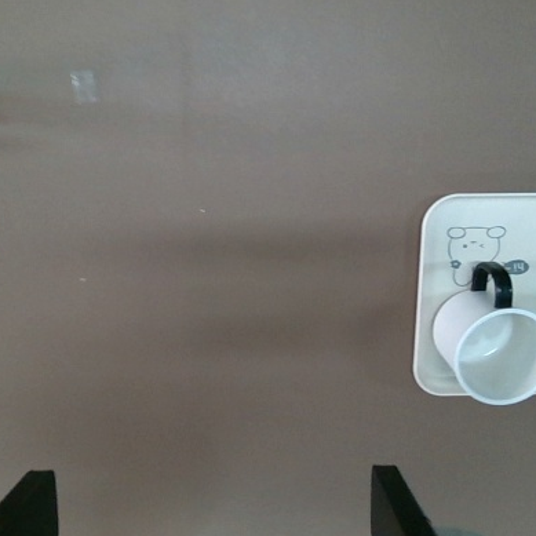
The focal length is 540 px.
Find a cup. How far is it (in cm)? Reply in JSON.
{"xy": [499, 349], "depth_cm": 57.3}
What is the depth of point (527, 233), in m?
0.540
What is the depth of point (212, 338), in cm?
57.4
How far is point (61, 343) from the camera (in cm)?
57.7
